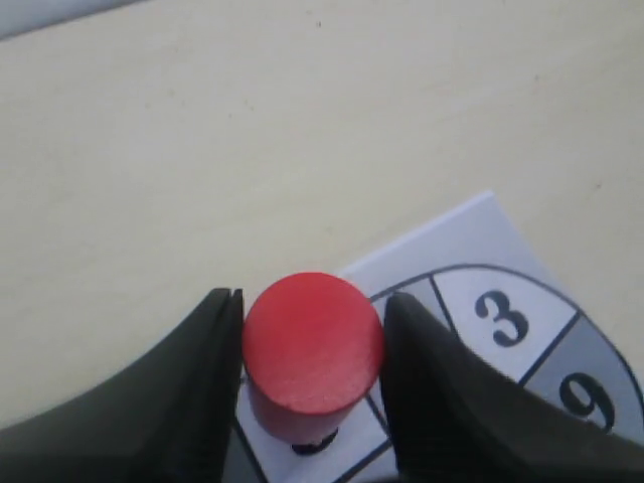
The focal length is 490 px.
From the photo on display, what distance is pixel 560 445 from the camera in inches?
2.28

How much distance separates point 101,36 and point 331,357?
24.6cm

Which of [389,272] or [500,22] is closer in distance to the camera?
[389,272]

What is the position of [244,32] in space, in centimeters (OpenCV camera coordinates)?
(-4.5, -10.9, 29.2)

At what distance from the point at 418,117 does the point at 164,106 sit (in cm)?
13.2

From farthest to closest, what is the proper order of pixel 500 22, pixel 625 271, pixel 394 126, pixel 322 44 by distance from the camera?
pixel 500 22, pixel 322 44, pixel 394 126, pixel 625 271

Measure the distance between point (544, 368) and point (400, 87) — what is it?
0.528 feet

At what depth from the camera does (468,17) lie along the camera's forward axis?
1.039 feet

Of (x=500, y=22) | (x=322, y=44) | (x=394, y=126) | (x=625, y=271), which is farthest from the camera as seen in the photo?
(x=500, y=22)

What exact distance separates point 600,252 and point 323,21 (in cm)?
19.9

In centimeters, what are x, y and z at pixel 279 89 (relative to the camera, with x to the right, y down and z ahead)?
(-2.2, -7.0, 26.8)

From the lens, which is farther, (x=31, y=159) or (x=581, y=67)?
(x=581, y=67)

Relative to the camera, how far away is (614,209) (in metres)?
0.242

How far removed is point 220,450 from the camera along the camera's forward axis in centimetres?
9.9

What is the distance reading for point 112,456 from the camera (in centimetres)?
5.2

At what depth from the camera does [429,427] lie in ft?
0.264

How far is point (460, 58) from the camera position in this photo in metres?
0.294

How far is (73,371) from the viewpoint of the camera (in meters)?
0.180

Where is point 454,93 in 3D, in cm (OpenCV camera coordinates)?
(7.5, -7.0, 27.7)

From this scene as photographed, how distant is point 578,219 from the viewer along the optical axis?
0.237 metres

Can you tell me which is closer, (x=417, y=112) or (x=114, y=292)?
(x=114, y=292)

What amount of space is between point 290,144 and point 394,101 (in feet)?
0.216

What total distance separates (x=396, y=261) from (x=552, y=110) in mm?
138
